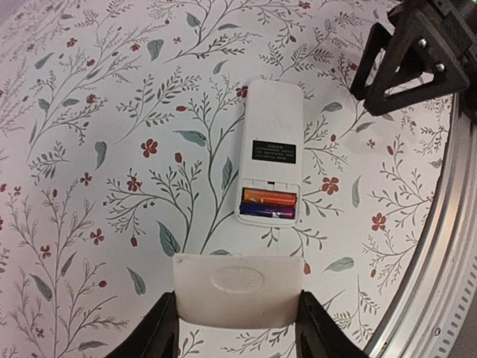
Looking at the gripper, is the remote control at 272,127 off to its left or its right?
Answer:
right
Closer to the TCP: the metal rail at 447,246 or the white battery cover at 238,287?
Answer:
the white battery cover
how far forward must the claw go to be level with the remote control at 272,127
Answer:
6.1 inches
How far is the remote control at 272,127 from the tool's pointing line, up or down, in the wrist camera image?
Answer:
1.3 inches up
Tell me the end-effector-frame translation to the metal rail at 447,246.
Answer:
9.5 inches right, 3.0 inches down, 3.9 inches forward
